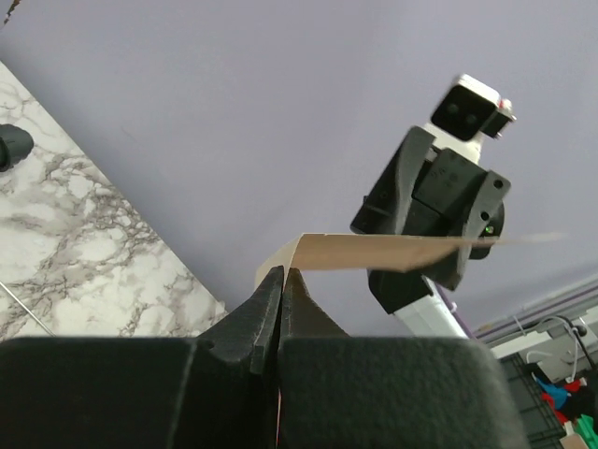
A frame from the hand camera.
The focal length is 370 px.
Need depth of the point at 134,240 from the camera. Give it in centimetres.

about 69.7 centimetres

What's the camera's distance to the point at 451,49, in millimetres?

about 583 millimetres

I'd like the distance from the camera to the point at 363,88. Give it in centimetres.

about 62.6 centimetres

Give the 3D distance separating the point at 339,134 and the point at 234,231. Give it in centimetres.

about 30.0 centimetres

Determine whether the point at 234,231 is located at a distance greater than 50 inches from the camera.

no

